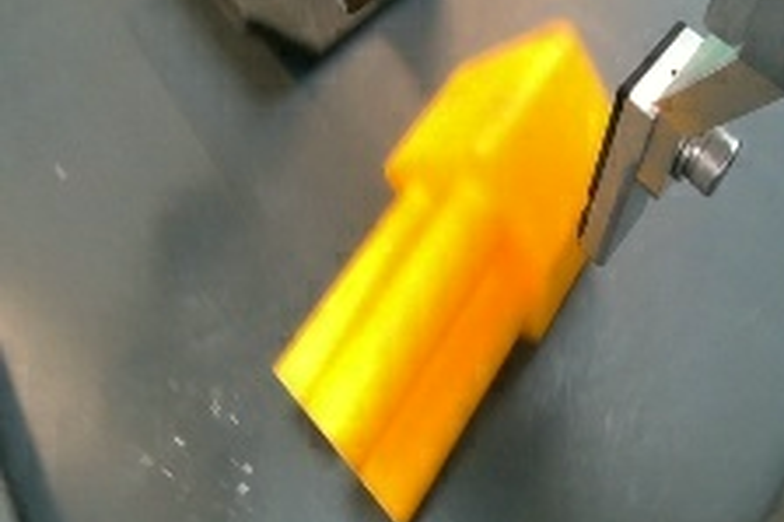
width across the orange block: 55 mm
